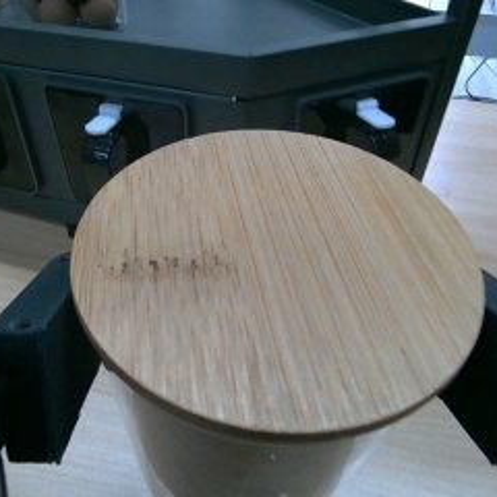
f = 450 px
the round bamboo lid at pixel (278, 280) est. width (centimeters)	6
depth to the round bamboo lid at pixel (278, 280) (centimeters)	7
